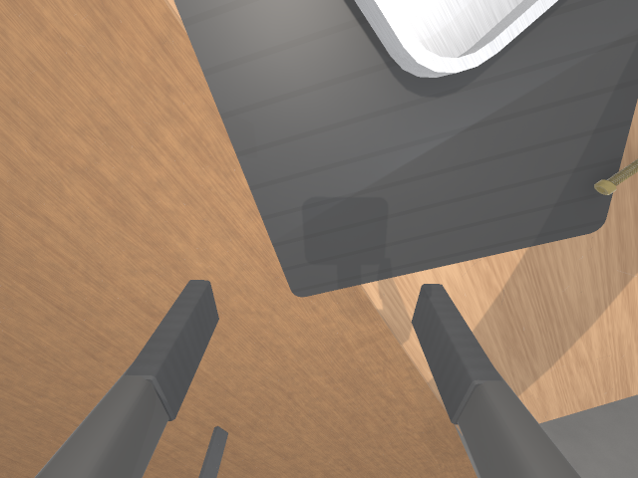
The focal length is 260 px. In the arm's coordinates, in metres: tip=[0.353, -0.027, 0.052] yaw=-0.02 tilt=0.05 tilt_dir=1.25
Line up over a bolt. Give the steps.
Bolt: at (616, 178)
Going straight down, the gripper lands at: (315, 206)
Error right in the picture ≈ 0.176 m
Error up in the picture ≈ 0.023 m
Picture right, in the arm's axes = (cos(yaw), sin(yaw)) = (cos(-0.02), sin(-0.02)) = (1.000, -0.020)
Picture up, in the arm's axes = (-sin(yaw), cos(yaw)) = (0.020, 1.000)
Move = error right * picture right + error up * picture up = 0.176 * (1.000, -0.020) + 0.023 * (0.020, 1.000) = (0.176, 0.019) m
New position = tip + move = (0.353, -0.027) + (0.176, 0.019) = (0.529, -0.008) m
Length of the move = sqrt(0.176^2 + 0.019^2) = 0.177 m
Already lined up (within 0.02 m)? 0.177 >= 0.02, so no
